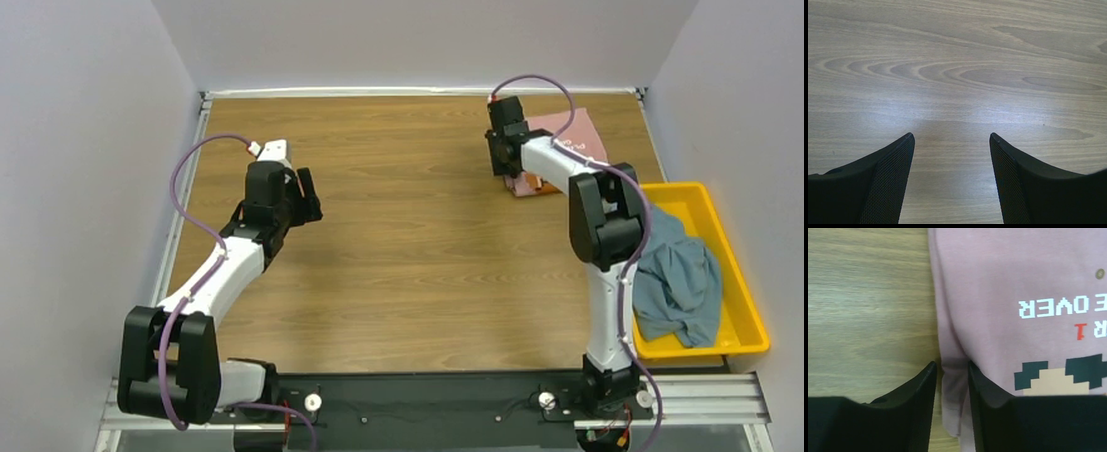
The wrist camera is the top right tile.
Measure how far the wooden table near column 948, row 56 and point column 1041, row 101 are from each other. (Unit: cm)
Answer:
15.5 centimeters
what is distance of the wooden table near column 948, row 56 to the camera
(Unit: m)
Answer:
0.253 meters
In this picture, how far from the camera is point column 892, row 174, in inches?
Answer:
4.0 inches
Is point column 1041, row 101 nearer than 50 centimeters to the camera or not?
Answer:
Yes
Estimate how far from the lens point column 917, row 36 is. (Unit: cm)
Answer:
24.6 centimeters
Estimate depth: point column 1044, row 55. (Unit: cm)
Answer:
28.4 centimeters
